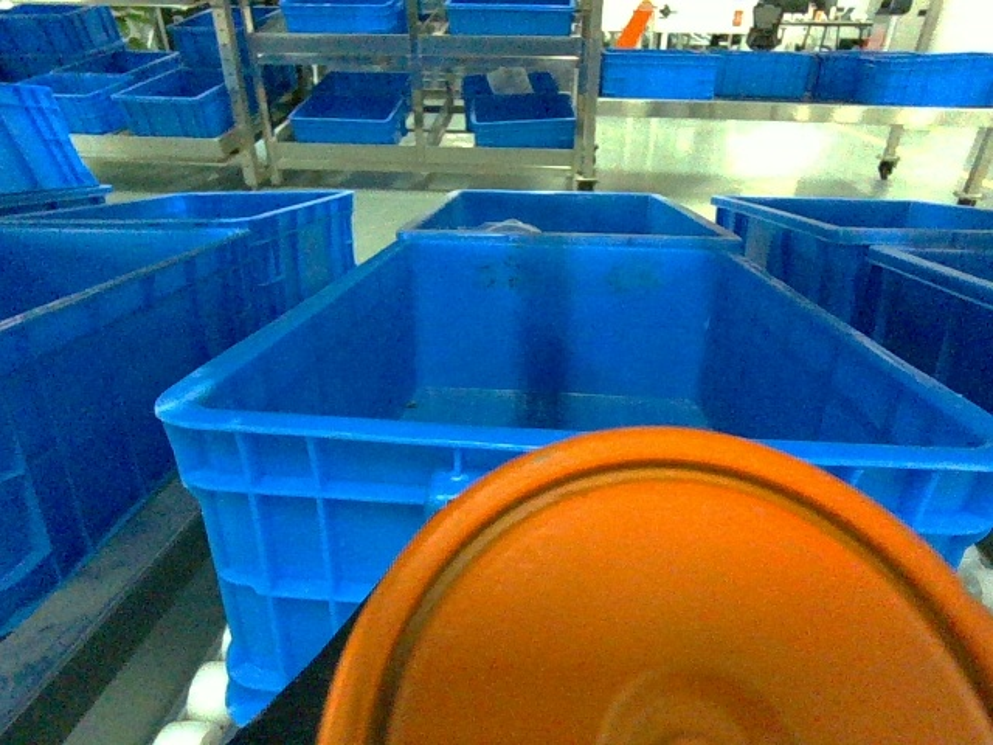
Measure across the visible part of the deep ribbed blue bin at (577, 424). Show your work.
Real span: about 32.0 cm
Edges: (202, 508), (888, 355)
Span in the image = sqrt((888 - 202)^2 + (508 - 355)^2) = 703 px
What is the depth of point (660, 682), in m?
0.077
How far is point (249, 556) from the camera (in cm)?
25.4
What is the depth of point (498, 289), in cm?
61.8
